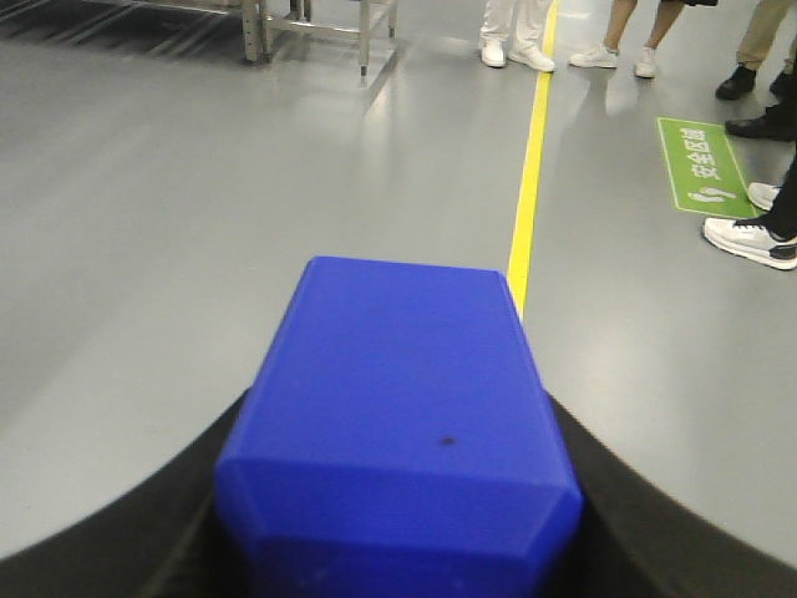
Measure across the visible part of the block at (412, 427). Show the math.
Physical span ≈ 4.7 cm
Opposite edges: (234, 427), (556, 427)
Span in the image = 556 - 234 = 322 px
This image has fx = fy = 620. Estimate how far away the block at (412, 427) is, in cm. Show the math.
Depth = focal length * physical span / span in the image = 620 * 4.7 / 322 = 9.0 cm
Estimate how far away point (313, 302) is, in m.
0.117
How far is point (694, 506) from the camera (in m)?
1.219
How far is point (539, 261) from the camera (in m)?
1.822
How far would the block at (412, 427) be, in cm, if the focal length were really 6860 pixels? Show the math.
Depth = focal length * physical span / span in the image = 6860 * 4.7 / 322 = 100.1 cm
